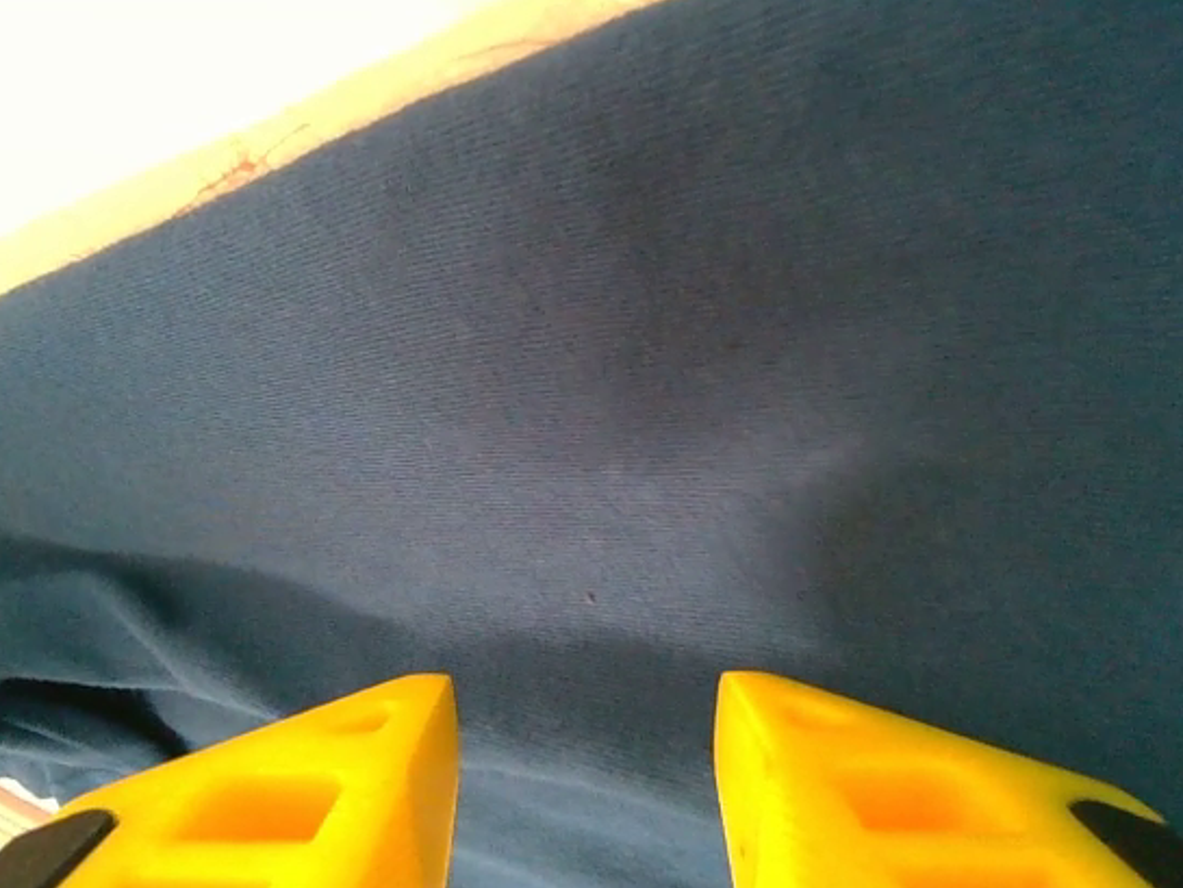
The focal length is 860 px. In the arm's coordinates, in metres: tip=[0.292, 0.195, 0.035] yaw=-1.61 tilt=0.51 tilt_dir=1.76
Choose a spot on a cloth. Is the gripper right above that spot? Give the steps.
Cloth: at (804, 326)
Where the gripper would land: (658, 597)
Error right in the picture ≈ 0.012 m
Error up in the picture ≈ 0.042 m
Picture right, in the arm's axes = (cos(yaw), sin(yaw)) = (cos(-1.61), sin(-1.61)) = (-0.039, -0.999)
Picture up, in the arm's axes = (-sin(yaw), cos(yaw)) = (0.999, -0.039)
Move = error right × picture right + error up × picture up = 0.012 × (-0.039, -0.999) + 0.042 × (0.999, -0.039) = (0.041, -0.014) m
Target = tip + move = (0.292, 0.195) + (0.041, -0.014) = (0.333, 0.181) m
Length of the move = √(0.041² + (-0.014)²) = 0.043 m
Lined up (within 0.02 m)? 0.043 ≥ 0.02, so no
